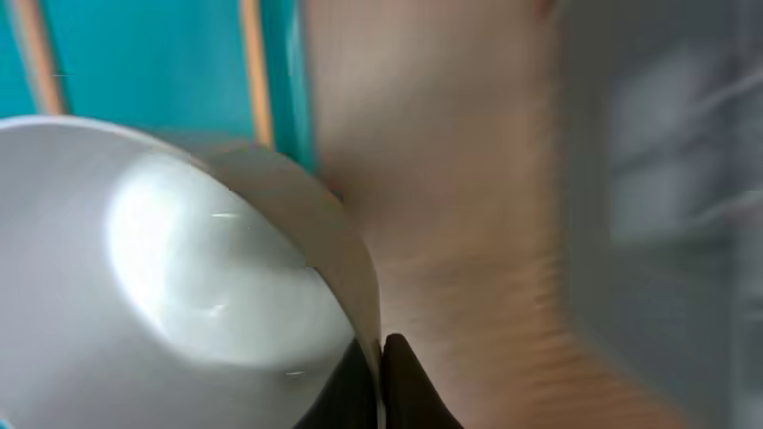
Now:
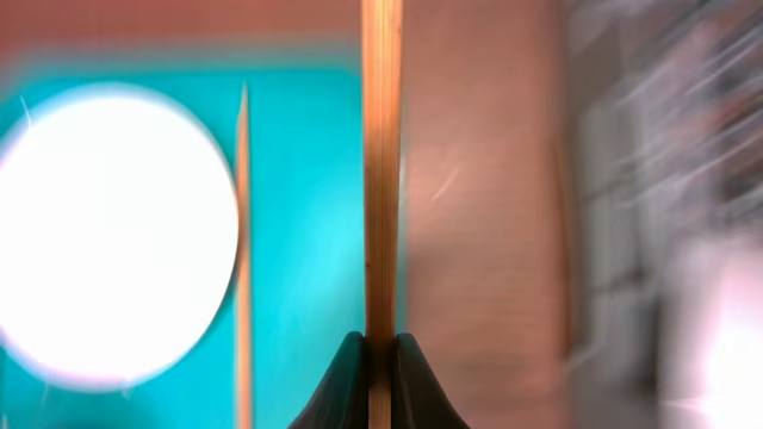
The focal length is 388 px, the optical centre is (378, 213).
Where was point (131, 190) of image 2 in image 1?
out of view
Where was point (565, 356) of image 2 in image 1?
[547, 29]
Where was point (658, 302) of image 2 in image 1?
out of view
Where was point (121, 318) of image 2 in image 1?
out of view
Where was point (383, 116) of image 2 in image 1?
moved
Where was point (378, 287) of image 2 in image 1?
moved
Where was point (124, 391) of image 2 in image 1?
out of view
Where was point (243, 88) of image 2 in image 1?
out of view
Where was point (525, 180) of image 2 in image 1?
out of view
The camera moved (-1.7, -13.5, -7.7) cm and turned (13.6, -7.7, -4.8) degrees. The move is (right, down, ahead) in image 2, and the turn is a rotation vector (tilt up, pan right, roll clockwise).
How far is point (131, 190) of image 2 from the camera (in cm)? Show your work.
Same point in image 1: out of view, so can't triangulate
Estimated depth ~ 28.3 cm
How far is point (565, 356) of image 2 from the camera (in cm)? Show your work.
Same point in image 1: (547, 29)
Lens distortion: small
With the camera's turn undone = (547, 29) rotated by (-13.6, 7.7, 4.8) degrees = (608, 140)
Disparity in y = 140 - 356 = -216 px
Pixels from centre = 140 - 213 = -73 px
Depth = (focal length * move down - pixels from centre * move ahead) / disparity = (388 * (-13.5) - (-73) * (-7.7)) / (-216) = (-5238 - 562.1) / (-216) = -5800.1 / (-216) = 26.9 cm
